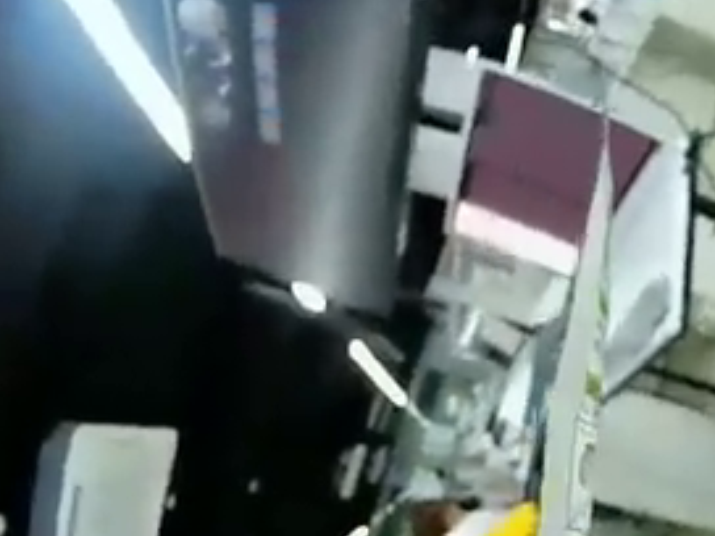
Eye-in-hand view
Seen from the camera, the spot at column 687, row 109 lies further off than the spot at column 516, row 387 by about 1.58 meters.
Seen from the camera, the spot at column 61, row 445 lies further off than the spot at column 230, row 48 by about 1.30 meters.
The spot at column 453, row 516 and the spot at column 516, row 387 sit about 0.78 meters from each other.
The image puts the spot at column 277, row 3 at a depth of 0.57 meters.
